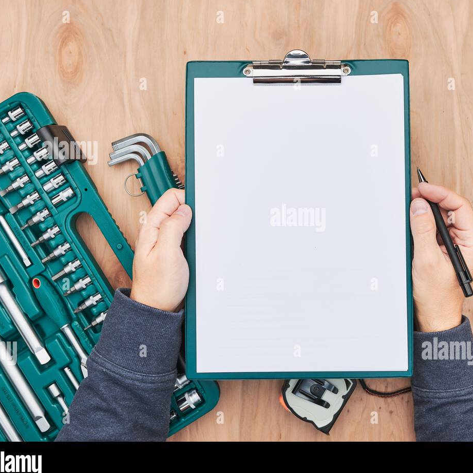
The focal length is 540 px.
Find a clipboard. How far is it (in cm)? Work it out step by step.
Location: (203, 229)
Endpoints: (280, 376), (288, 52)
Size in the image = √((288 − 280)² + (376 − 52)²) = 324 px
Physical size ≈ 32.0 cm
Distance from the camera = focal length × physical size ÷ size in the image = 540 × 32.0 ÷ 324 = 53.3 cm
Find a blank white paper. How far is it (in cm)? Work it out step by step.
Location: (300, 227)
Endpoints: (300, 87), (302, 371)
Size in the image = √((302 − 300)² + (371 − 87)²) = 284 px
Physical size ≈ 28.2 cm
Distance from the camera = focal length × physical size ÷ size in the image = 540 × 28.2 ÷ 284 = 53.6 cm
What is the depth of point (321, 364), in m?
0.548
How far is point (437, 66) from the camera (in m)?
0.623
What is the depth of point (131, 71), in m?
0.624
